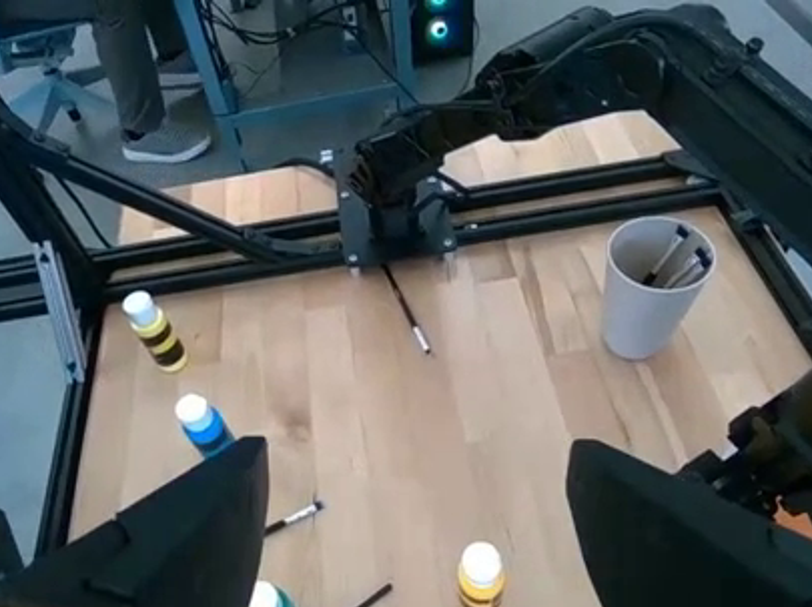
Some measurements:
How far ahead along the tool axis is the white cap at pixel (480, 559) from the TCP in mm? Tell me briefly. 270 mm.
I need to center on the white cap at pixel (480, 559). Shift left or right? Tell me briefly. Going by the photo, right.
